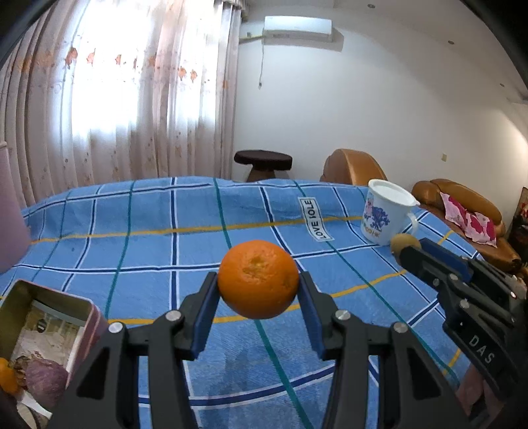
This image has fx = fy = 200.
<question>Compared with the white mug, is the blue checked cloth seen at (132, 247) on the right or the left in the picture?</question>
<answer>Left.</answer>
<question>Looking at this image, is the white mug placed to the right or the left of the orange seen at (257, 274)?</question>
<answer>Right.</answer>
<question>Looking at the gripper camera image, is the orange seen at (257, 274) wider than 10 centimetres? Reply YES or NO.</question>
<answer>NO.</answer>
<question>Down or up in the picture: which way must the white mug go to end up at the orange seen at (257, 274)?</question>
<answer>Down.</answer>
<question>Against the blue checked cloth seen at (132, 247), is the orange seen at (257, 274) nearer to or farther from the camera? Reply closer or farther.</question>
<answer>Closer.</answer>
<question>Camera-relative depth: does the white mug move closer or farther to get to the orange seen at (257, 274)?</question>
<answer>Closer.</answer>
